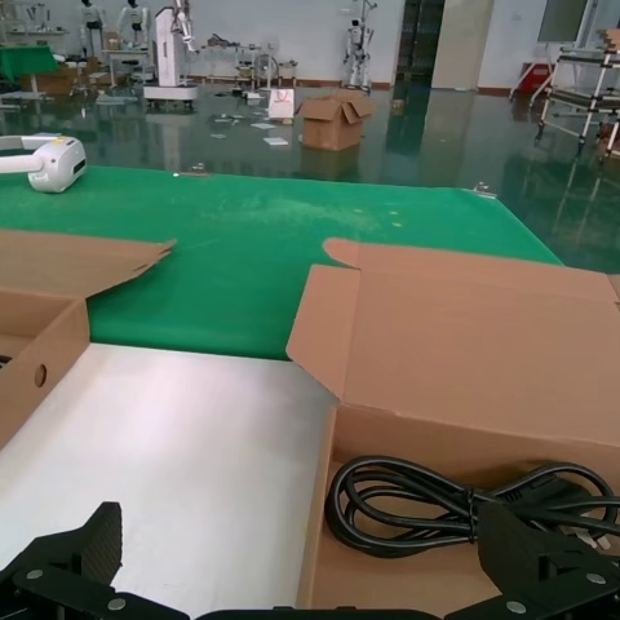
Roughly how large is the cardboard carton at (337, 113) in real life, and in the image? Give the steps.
Real size ≈ 40.2 cm
Edge pixels: (337, 91), (337, 150)
Size in the image = 150 - 91 = 59 px
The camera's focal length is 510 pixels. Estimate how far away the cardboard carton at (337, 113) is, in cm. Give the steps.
Distance from the camera = focal length × real size / size in the image = 510 × 40.2 / 59 = 347.5 cm
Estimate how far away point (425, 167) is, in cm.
354.8
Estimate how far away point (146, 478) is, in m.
0.35
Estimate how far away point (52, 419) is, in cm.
39.7
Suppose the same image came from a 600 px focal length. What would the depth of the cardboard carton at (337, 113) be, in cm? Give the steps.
Distance from the camera = focal length × real size / size in the image = 600 × 40.2 / 59 = 408.8 cm
